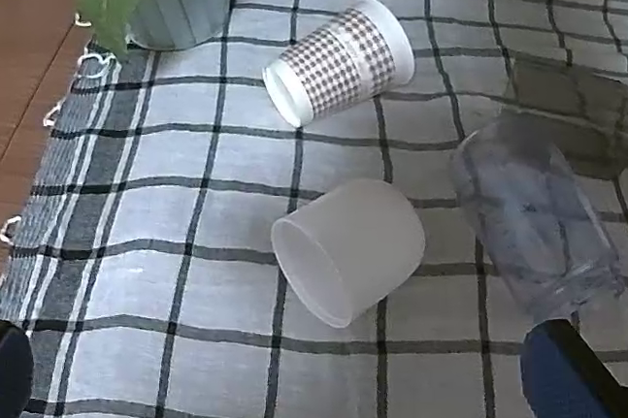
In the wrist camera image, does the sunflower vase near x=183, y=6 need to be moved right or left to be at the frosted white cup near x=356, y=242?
right

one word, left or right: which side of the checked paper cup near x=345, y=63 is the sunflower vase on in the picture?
left

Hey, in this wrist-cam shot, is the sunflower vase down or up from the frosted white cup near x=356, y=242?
up

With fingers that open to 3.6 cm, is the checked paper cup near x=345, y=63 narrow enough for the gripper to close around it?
no

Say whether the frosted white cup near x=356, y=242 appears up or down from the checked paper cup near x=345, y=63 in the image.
down

